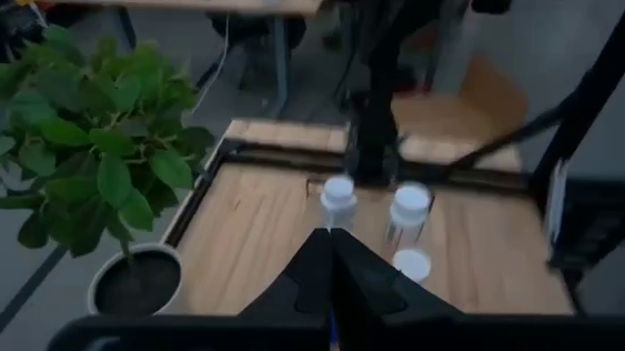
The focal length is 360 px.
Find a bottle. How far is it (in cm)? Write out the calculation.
Location: (338, 199)
Opposite edges: (321, 202), (355, 202)
Size in pixels = 355 - 321 = 34 px
Real size ≈ 4.9 cm
Distance from the camera = focal length * real size / size in pixels = 360 * 4.9 / 34 = 51.9 cm
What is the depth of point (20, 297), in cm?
158.9
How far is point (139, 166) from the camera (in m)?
0.308
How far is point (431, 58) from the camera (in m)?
2.534
